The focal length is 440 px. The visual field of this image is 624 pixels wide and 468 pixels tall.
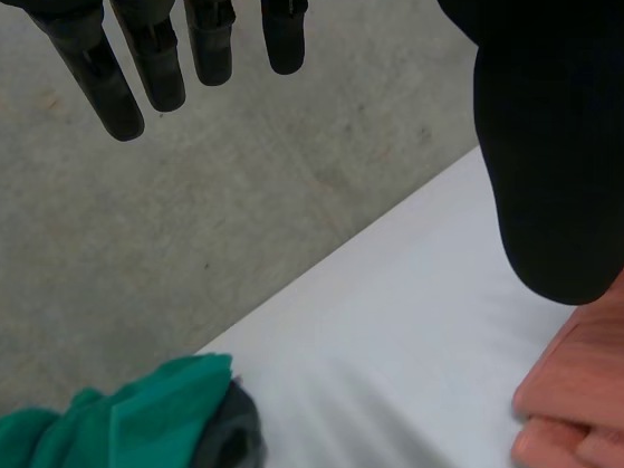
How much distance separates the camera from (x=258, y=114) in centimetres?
66.4

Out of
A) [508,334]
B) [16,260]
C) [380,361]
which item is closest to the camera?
[508,334]

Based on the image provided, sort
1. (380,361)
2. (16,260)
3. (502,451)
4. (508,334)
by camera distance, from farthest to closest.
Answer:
(16,260)
(380,361)
(508,334)
(502,451)

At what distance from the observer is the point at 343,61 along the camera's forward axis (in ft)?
2.285

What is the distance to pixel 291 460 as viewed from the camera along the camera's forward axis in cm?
32.7

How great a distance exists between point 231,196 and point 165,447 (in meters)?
0.385

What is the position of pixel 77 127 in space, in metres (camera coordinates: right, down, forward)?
(-0.322, -0.146, 0.590)

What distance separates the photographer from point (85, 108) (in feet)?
1.939

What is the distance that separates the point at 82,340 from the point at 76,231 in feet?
0.517

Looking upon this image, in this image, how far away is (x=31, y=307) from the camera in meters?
0.594

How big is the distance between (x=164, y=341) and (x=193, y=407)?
284 millimetres

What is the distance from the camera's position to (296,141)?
0.686 m

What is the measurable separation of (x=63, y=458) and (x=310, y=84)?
57.3 centimetres

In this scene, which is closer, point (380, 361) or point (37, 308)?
point (380, 361)

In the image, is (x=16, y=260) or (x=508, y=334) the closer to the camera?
(x=508, y=334)

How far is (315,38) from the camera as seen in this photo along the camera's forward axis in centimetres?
67.9

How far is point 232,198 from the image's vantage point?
2.180ft

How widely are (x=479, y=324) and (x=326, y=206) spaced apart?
0.399 metres

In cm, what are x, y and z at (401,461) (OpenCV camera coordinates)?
(5.6, 14.3, 27.3)

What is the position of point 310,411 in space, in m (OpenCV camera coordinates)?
(-0.001, 0.150, 0.368)

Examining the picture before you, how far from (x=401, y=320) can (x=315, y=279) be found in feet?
0.809

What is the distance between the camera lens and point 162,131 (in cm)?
62.4
